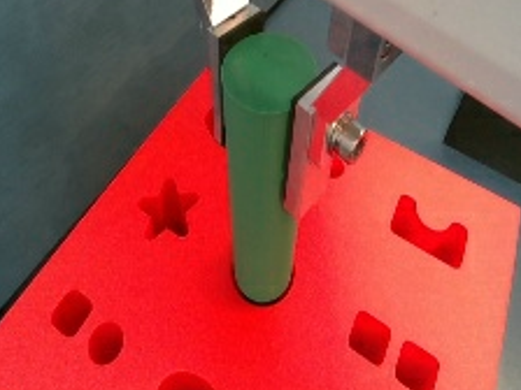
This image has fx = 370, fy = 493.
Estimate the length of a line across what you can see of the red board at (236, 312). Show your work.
True span ≈ 24.7 cm
Edges: (34, 281), (498, 353)
Span in the image = √((498 - 34)² + (353 - 281)²) = 470 px
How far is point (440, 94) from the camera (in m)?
0.35
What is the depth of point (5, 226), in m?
0.25
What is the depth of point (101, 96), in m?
0.29
